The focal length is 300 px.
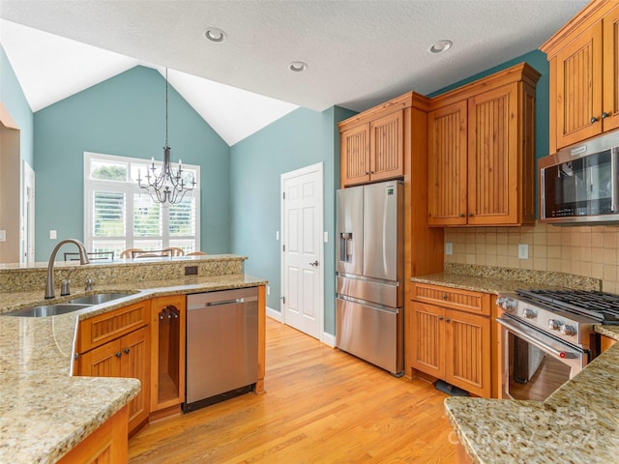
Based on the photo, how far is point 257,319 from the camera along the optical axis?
2422 mm

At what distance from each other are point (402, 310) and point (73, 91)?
225 inches

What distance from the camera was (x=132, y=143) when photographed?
17.4 ft

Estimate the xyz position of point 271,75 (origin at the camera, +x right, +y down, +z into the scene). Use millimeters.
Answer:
(-345, -1413, 2750)

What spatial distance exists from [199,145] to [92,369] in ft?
16.7

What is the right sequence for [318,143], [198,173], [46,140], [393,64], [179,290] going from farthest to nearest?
1. [198,173]
2. [46,140]
3. [318,143]
4. [393,64]
5. [179,290]

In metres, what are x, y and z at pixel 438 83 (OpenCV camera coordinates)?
(1.26, -1.45, 2.96)

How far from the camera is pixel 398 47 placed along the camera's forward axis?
7.64ft

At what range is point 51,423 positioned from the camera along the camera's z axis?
62 cm

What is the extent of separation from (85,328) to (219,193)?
4.86m

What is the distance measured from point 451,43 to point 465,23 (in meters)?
0.24

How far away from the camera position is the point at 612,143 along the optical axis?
1.53 metres

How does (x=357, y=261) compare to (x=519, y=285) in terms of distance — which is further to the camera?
(x=357, y=261)

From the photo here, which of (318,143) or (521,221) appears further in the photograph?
(318,143)

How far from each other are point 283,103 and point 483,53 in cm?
253

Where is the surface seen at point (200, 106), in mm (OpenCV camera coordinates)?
(-2039, -2347, 5699)

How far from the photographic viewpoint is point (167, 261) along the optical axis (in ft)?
8.44

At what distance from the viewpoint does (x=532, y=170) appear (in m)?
2.34

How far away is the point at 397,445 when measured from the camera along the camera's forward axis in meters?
1.86

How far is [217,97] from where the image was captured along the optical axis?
16.7 ft

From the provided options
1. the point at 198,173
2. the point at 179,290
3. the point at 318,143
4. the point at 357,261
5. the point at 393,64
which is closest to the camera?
the point at 179,290

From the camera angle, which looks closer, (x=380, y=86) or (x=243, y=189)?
(x=380, y=86)

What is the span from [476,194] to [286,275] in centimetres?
269
